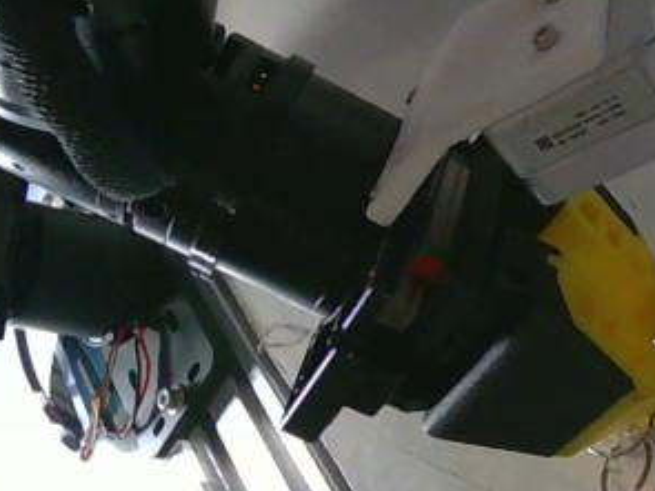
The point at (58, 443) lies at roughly 20.6 in from the camera.
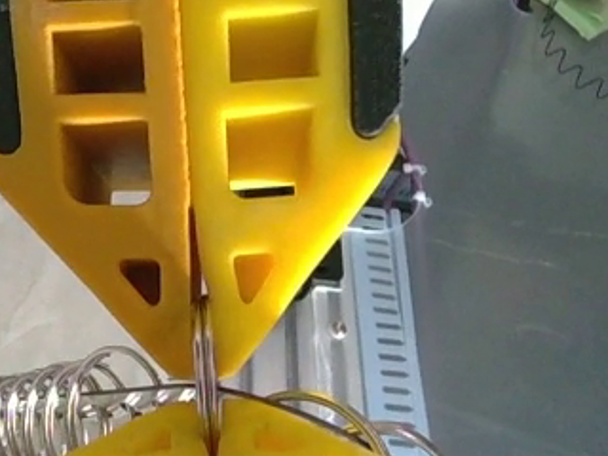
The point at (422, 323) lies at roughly 20.7 in from the camera.
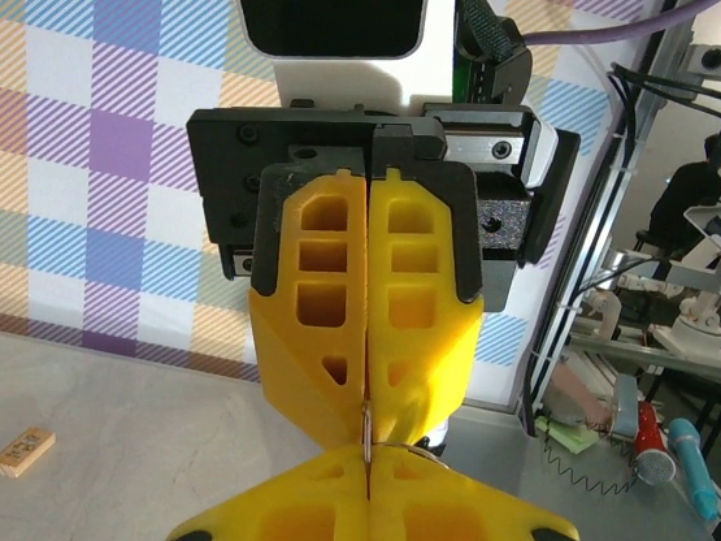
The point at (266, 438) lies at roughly 26.1 in from the camera.
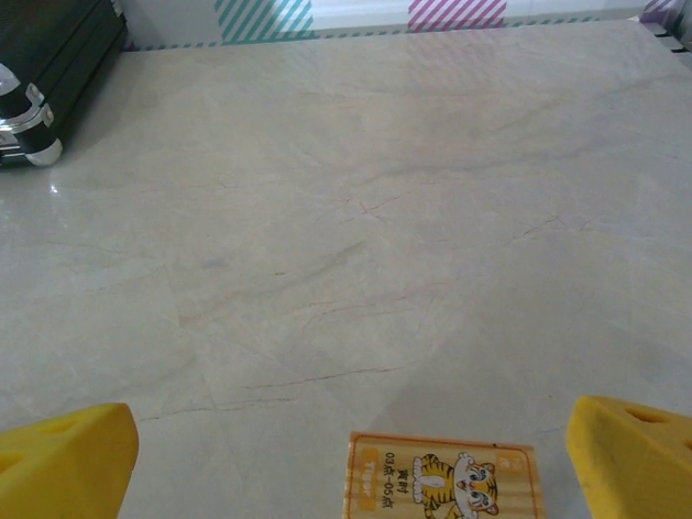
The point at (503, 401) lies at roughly 6.5 in from the camera.
